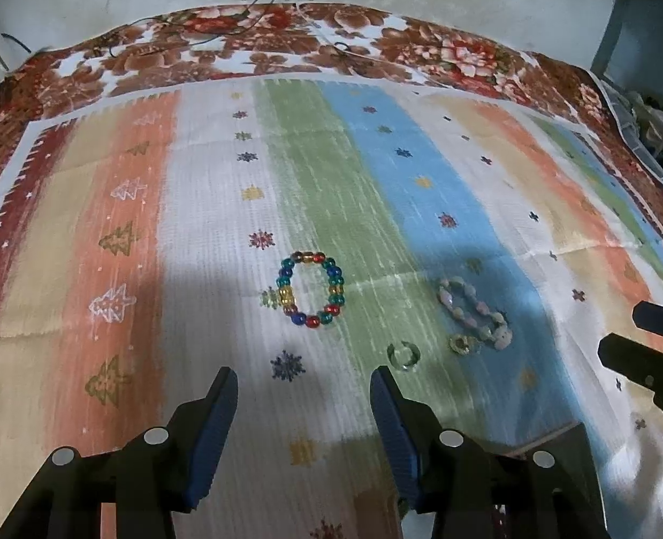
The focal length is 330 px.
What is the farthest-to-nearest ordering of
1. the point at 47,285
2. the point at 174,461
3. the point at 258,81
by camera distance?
the point at 258,81
the point at 47,285
the point at 174,461

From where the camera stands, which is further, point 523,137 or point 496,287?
point 523,137

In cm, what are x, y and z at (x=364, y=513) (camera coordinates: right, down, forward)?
(2.4, 14.7, 15.9)

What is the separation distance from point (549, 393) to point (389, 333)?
159 mm

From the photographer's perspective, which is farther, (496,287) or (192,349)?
(496,287)

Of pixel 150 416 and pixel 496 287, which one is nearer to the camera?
pixel 150 416

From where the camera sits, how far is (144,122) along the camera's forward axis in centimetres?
37.5

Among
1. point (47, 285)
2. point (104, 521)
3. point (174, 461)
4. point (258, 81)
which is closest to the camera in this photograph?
point (174, 461)

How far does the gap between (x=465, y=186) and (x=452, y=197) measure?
0.037 m

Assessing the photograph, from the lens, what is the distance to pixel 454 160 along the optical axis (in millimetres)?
405

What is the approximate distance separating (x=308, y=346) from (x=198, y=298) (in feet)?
0.297

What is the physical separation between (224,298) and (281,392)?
8.4 cm

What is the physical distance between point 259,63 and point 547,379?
652mm

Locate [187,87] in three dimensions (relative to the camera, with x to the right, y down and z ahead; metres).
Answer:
(-0.228, -0.307, 0.446)

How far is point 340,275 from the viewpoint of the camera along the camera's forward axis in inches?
10.44

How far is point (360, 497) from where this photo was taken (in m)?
0.166

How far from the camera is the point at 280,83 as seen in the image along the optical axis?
1.555 ft

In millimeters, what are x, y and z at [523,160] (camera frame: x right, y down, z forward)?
(319, -183, 457)

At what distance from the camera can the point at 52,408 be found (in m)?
0.154

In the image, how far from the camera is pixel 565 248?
343mm

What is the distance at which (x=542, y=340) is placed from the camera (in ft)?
0.840

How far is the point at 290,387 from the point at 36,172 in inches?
17.58

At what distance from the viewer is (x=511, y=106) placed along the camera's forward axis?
2.080 ft
